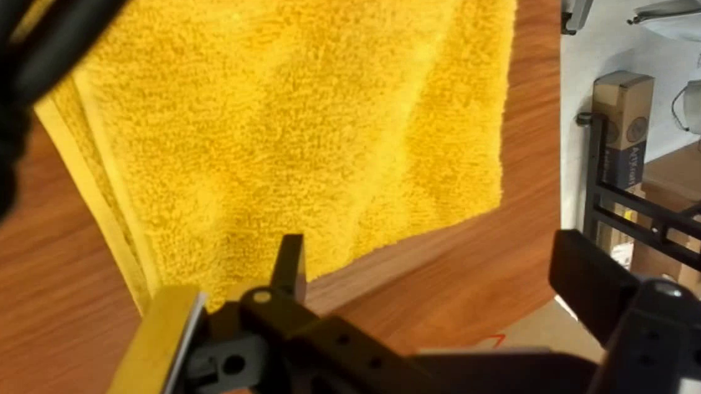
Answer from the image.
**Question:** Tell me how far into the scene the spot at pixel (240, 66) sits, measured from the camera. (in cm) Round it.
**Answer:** It's 17 centimetres away.

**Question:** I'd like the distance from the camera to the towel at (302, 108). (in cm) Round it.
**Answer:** Roughly 18 centimetres.

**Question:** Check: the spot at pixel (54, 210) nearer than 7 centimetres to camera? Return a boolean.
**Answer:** False

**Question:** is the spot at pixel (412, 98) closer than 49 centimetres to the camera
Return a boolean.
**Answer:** True

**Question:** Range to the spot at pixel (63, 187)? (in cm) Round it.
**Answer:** 16 centimetres or so.

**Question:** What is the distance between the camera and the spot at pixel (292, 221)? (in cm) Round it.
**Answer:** I'd say 20 centimetres.

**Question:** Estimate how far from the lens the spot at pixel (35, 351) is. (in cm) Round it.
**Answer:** I'd say 18 centimetres.

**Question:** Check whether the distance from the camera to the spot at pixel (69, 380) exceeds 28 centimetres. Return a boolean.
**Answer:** False

